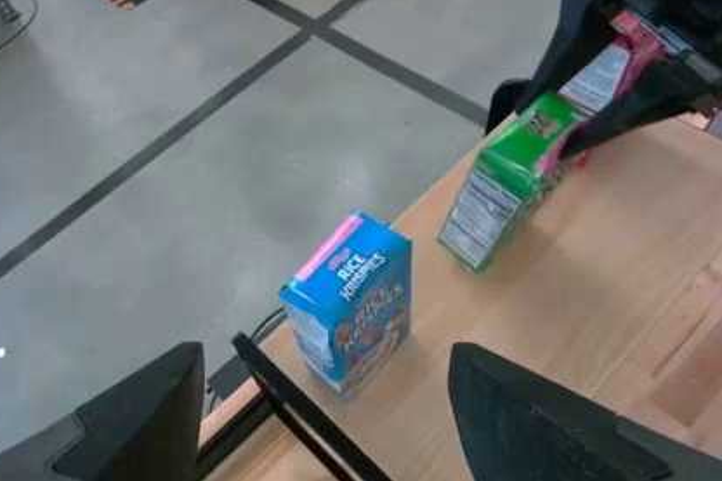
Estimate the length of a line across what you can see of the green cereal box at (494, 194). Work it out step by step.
Real size ≈ 12.8 cm
Opposite edges: (450, 247), (572, 105)
Size in the image = √((572 − 450)² + (247 − 105)²) = 187 px
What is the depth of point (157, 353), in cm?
162.0
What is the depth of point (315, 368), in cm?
39.5
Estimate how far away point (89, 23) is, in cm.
254.9
